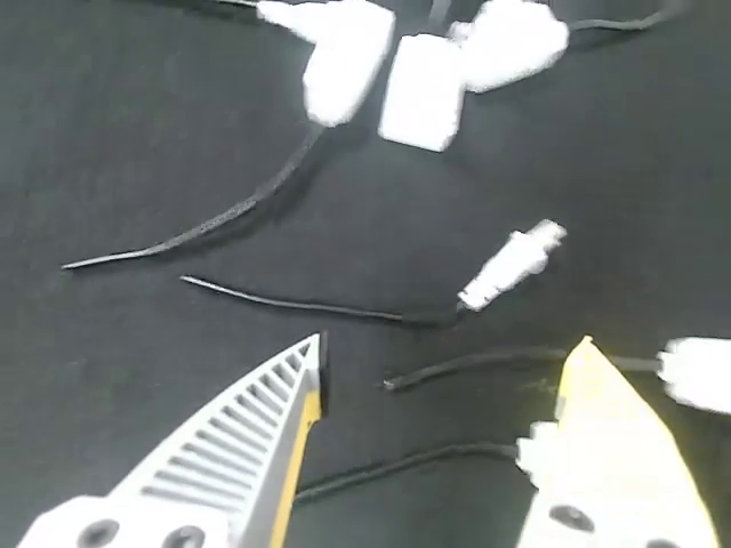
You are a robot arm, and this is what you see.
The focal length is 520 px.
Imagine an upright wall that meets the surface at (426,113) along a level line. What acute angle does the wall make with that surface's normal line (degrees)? 31°.
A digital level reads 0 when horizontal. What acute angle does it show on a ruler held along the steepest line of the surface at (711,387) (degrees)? 14°.
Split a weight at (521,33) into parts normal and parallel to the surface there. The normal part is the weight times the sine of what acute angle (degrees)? 75°.
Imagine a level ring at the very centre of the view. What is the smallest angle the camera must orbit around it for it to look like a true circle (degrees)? 15°.
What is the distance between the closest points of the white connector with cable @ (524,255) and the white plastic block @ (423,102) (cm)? 5.2 centimeters.
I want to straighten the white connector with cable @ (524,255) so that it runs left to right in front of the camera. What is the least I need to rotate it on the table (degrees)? 43°.
